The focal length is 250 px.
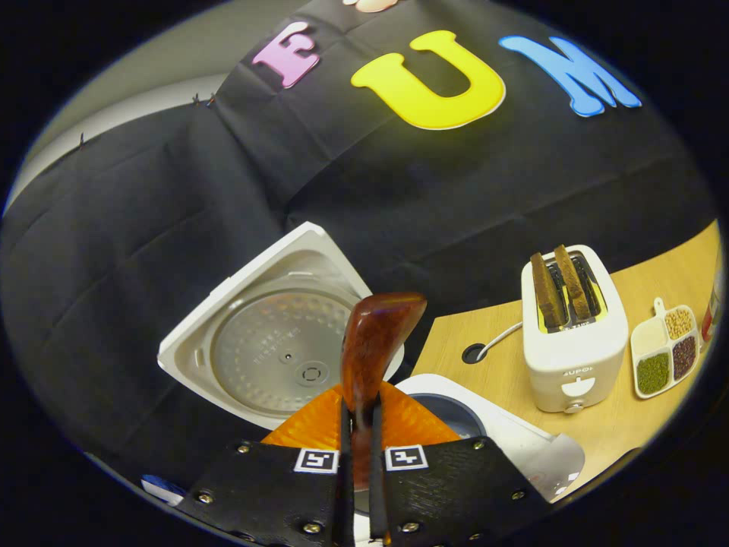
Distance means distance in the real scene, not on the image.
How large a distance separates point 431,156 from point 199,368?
2.010ft

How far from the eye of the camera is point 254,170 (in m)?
0.683

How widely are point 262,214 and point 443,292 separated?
24.23 inches

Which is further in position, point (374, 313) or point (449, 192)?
point (449, 192)

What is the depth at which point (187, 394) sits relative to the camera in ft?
2.056

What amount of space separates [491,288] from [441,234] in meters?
0.235

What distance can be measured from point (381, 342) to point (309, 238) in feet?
0.523

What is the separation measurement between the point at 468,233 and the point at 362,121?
0.420 m

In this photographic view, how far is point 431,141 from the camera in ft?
1.541

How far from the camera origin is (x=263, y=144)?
622mm

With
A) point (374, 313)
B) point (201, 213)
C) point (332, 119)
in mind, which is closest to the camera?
point (374, 313)

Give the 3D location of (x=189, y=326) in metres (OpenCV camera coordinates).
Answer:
(-0.163, 0.056, 0.180)

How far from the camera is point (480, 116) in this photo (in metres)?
0.366

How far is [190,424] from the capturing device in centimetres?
55.9

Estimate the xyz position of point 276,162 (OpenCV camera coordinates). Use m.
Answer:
(-0.268, -0.389, 0.642)

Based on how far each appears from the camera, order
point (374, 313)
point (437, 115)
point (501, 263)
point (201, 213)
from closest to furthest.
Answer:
point (374, 313) → point (437, 115) → point (501, 263) → point (201, 213)

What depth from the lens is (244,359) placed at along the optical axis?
215mm

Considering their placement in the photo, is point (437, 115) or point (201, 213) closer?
point (437, 115)

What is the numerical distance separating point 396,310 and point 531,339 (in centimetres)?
23.3

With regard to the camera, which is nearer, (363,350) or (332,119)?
(363,350)

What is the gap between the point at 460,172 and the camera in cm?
49.4

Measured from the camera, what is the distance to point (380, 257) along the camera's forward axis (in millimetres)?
676

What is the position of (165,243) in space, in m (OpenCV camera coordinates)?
(-0.699, -0.125, 0.643)
